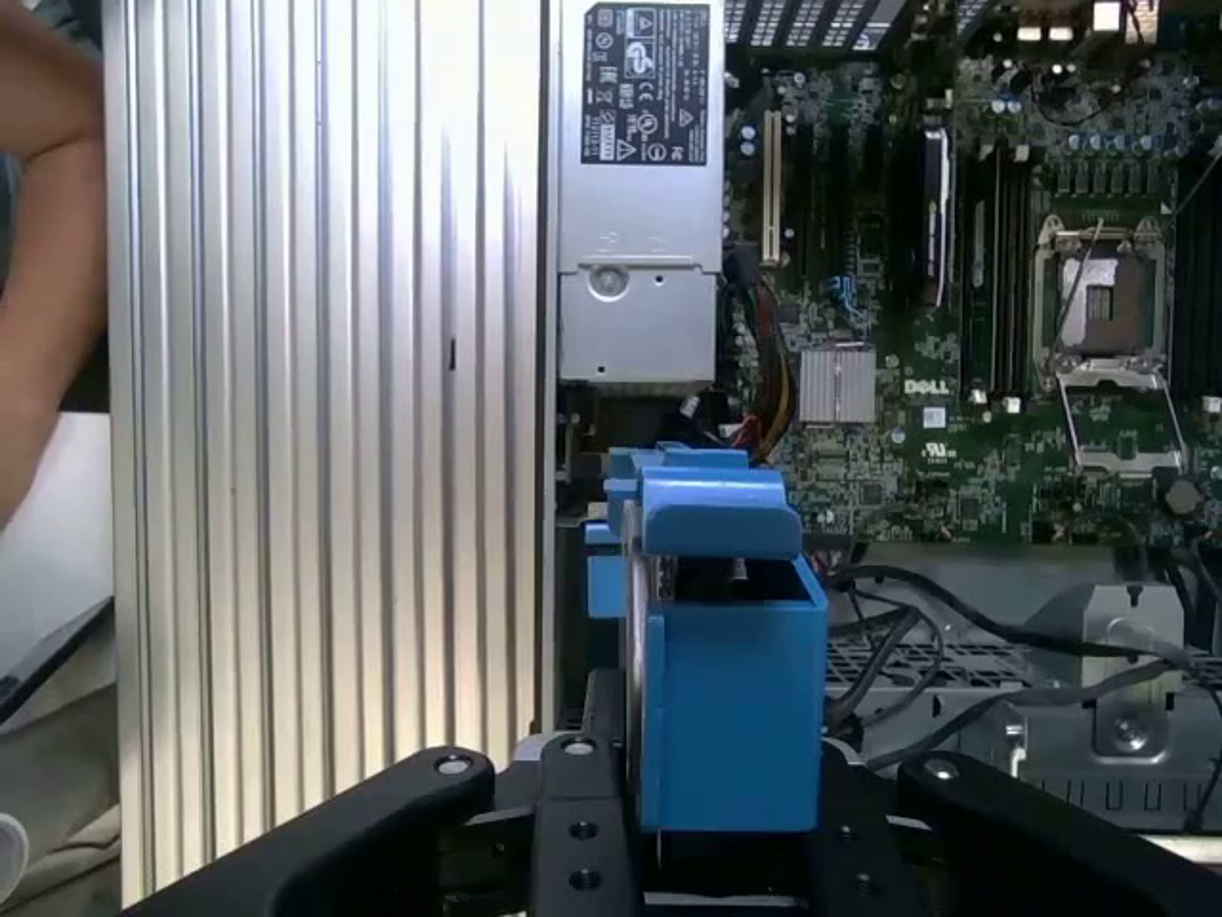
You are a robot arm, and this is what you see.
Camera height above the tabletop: 467 mm.
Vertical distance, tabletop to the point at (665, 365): 164 mm.
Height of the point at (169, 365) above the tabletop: 0 mm.
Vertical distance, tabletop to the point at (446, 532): 0 mm.
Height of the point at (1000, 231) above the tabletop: 32 mm.
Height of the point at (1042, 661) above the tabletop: 73 mm.
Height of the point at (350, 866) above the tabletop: 380 mm.
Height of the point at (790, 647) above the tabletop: 372 mm.
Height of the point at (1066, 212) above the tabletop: 27 mm.
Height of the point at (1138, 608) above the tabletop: 103 mm.
